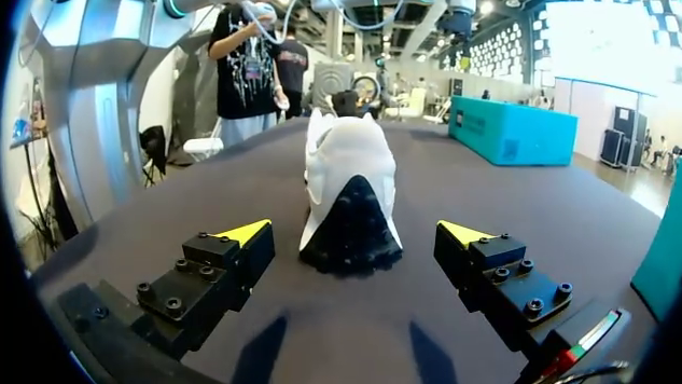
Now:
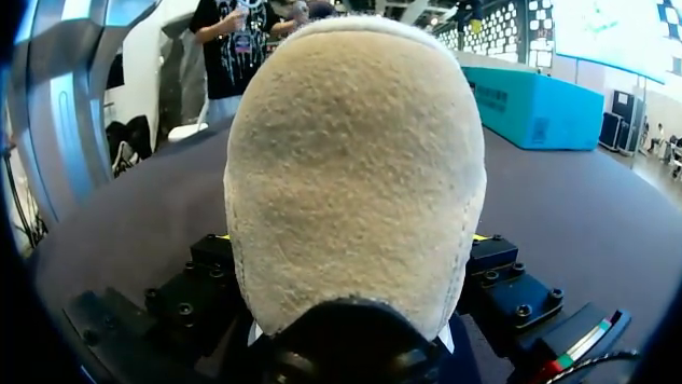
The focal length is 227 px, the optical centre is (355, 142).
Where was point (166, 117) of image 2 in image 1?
[178, 128]
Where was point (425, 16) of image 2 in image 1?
[431, 38]
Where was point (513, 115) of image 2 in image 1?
[489, 138]
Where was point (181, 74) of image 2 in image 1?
[196, 90]
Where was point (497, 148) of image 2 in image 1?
[473, 165]
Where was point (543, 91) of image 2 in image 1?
[514, 117]
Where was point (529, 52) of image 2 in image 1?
[534, 72]
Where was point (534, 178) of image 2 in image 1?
[495, 185]
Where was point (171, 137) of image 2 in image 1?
[188, 148]
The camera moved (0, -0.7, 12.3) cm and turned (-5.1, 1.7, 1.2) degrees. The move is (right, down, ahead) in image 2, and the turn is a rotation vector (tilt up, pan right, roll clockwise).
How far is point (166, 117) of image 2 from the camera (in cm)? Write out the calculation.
Match in image 1: (178, 128)
Lens distortion: too large to triangulate
Depth: about 211.8 cm
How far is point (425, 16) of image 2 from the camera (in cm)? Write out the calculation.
Match in image 1: (431, 38)
Lens distortion: too large to triangulate
Depth: about 596.6 cm
